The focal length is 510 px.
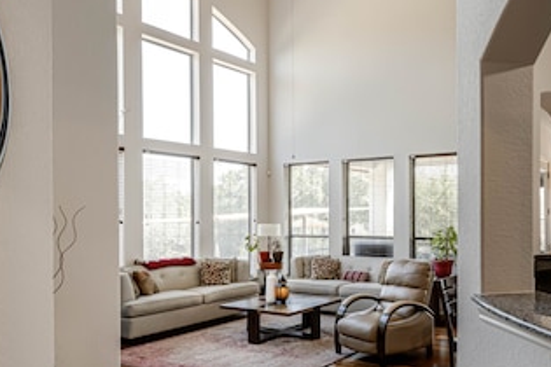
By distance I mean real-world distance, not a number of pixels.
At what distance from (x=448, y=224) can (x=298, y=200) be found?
289 cm

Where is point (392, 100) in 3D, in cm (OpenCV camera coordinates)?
(187, -130, 779)

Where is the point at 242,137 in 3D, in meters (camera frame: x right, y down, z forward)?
(-0.50, -0.80, 9.22)

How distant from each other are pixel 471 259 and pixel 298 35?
7655 mm

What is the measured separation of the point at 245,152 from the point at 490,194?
7300 mm

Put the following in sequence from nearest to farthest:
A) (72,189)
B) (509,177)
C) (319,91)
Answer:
(509,177) < (72,189) < (319,91)

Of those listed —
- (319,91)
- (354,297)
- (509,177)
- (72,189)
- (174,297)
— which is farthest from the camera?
(319,91)

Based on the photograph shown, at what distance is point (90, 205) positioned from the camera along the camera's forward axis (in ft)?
8.67

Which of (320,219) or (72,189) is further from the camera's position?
(320,219)

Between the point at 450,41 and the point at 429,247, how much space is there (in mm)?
3083

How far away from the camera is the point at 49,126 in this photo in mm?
1700

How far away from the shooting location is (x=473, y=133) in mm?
2072

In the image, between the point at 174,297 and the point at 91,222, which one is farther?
the point at 174,297

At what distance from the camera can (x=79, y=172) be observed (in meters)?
2.61

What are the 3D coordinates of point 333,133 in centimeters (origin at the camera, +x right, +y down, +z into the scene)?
(102, -83, 852)

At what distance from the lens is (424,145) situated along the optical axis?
24.1 ft

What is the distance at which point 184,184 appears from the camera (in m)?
8.31

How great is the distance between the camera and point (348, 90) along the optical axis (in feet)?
27.4

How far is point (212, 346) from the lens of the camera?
18.3 feet

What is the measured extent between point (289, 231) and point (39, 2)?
7671 millimetres

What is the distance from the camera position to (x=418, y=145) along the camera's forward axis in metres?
7.42

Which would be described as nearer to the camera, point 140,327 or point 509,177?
point 509,177

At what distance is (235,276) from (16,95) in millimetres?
6350
